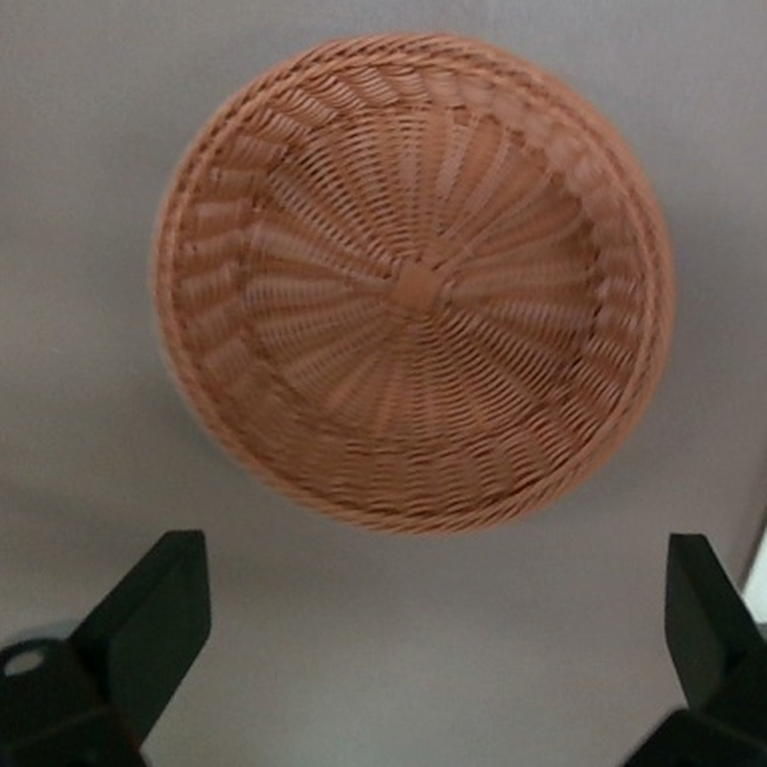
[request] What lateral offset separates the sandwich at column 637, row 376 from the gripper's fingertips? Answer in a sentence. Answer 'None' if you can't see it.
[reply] None
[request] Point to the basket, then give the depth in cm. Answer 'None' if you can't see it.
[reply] column 412, row 284, 47.4 centimetres
